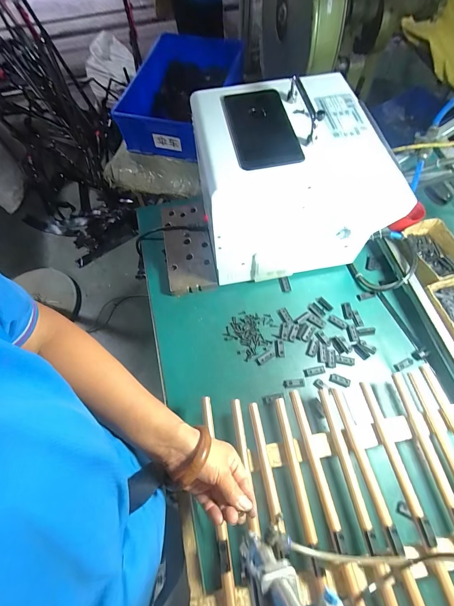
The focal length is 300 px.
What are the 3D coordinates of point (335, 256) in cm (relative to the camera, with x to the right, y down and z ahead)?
(22.5, -9.6, 61.3)

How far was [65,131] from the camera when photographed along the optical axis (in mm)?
2158

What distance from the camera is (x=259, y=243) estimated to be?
52.6 centimetres

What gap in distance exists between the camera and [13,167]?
5.692ft

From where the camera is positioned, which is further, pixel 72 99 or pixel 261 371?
pixel 72 99

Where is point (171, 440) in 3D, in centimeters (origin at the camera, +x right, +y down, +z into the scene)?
(-6.7, 16.7, 35.8)

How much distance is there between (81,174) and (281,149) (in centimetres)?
179.3

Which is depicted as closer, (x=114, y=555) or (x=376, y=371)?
(x=114, y=555)

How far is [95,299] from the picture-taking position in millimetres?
1636

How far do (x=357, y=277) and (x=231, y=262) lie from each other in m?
0.289

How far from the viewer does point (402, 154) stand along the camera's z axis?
2.087 feet

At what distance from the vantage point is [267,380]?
1.846 feet

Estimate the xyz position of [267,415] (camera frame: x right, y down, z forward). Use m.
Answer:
(0.074, 0.204, 0.534)

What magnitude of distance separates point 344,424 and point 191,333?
0.330m

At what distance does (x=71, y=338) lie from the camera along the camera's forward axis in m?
0.363

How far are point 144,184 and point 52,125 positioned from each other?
5.378 feet

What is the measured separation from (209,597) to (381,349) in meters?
0.485

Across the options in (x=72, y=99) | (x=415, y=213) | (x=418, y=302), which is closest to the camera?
(x=418, y=302)

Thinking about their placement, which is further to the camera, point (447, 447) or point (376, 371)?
point (376, 371)

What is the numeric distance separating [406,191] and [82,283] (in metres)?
1.641

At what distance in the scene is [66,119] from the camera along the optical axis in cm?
208.9

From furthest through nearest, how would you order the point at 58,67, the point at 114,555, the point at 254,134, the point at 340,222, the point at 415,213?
the point at 58,67 > the point at 415,213 > the point at 340,222 > the point at 254,134 > the point at 114,555

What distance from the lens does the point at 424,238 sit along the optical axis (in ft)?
2.219
